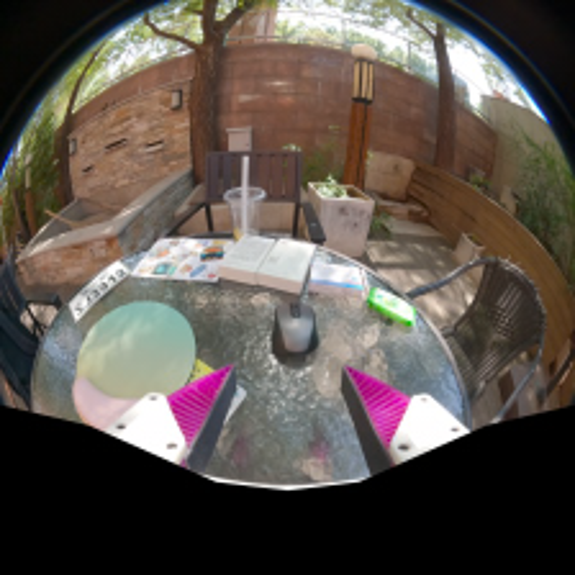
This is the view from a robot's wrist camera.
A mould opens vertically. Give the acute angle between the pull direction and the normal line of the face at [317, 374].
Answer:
Approximately 0°.
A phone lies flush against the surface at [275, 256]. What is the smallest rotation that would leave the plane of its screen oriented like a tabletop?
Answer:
Approximately 0°.
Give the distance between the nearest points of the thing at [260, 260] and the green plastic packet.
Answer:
Approximately 104 mm.
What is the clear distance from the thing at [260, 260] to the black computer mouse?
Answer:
Approximately 47 mm.
